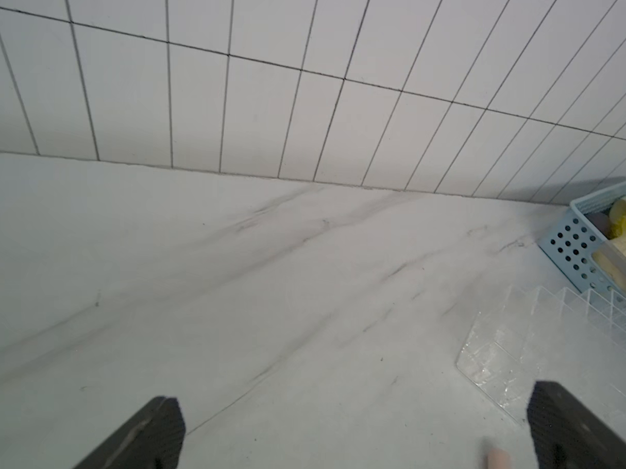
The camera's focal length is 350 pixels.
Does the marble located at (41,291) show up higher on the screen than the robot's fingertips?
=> Yes.
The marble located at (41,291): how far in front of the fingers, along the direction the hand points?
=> About 164 mm.
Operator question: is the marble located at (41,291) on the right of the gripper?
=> No.
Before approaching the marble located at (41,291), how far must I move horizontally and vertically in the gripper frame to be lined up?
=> Left 242 mm, then down 96 mm.
